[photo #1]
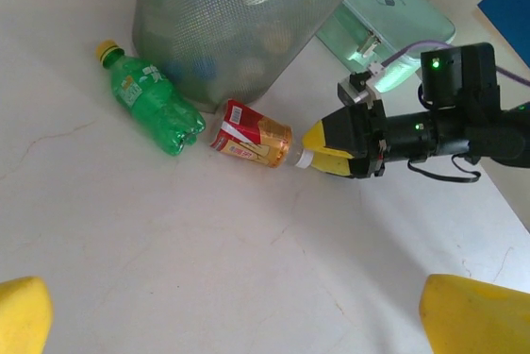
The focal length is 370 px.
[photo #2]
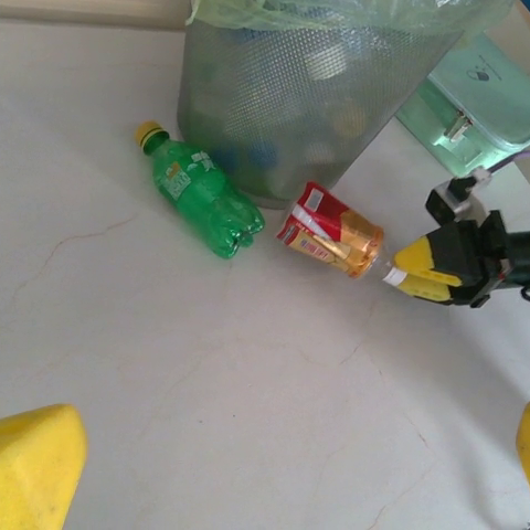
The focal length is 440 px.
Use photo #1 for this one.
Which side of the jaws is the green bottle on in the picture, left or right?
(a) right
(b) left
(b) left
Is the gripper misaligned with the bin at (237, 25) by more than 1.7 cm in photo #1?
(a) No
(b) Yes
(b) Yes
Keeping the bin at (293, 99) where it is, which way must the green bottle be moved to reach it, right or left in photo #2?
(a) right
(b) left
(a) right
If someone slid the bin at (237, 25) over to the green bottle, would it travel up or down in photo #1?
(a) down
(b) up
(a) down
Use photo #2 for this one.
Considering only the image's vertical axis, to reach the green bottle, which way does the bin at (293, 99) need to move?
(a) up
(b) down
(b) down
